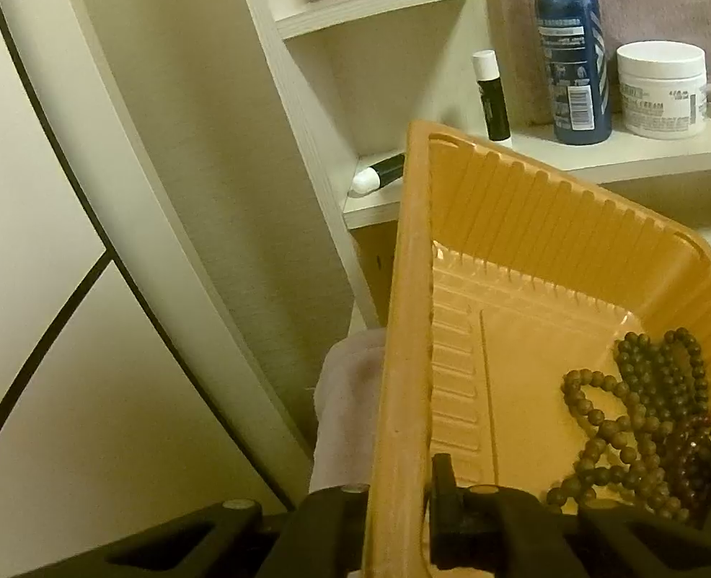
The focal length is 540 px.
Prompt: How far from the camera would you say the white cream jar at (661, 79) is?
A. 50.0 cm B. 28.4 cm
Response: B. 28.4 cm

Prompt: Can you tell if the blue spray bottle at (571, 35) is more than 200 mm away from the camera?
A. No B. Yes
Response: B. Yes

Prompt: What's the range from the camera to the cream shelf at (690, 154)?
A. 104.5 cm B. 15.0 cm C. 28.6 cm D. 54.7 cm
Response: C. 28.6 cm

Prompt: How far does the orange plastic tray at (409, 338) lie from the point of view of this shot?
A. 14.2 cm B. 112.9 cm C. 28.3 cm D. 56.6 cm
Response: A. 14.2 cm

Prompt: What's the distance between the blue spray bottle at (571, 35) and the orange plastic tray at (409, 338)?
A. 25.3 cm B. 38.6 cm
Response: A. 25.3 cm

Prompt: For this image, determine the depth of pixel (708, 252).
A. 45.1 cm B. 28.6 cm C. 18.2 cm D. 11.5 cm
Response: B. 28.6 cm

